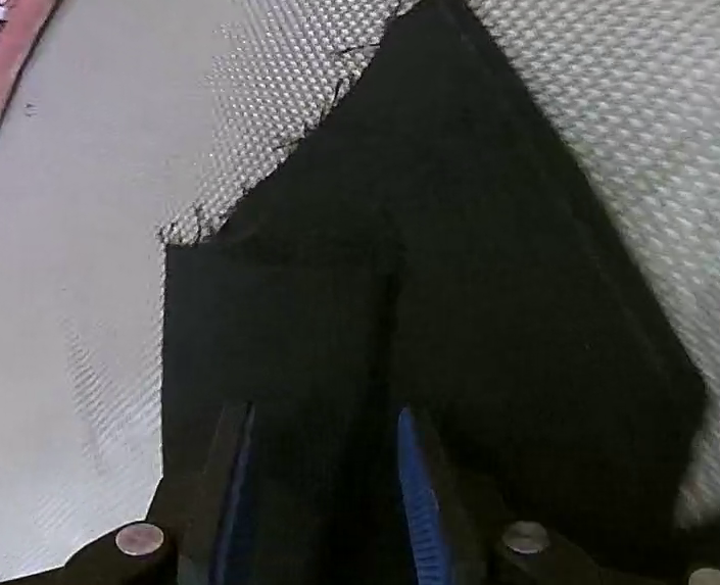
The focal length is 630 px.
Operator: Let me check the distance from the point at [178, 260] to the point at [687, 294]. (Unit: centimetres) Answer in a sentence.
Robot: A straight line from the point at [178, 260] to the point at [687, 294] would be 14.6cm long.
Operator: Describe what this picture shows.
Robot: A gripper with blue-lined fingers is positioned over a piece of dark fabric with a frayed edge, lying on a pale, textured surface.
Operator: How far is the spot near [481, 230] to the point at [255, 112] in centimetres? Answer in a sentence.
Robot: The distance separating the spot near [481, 230] and the point at [255, 112] is roughly 8.5cm.
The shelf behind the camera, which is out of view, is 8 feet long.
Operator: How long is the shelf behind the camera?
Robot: 8 feet
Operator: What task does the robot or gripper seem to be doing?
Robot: Handling or folding cloth
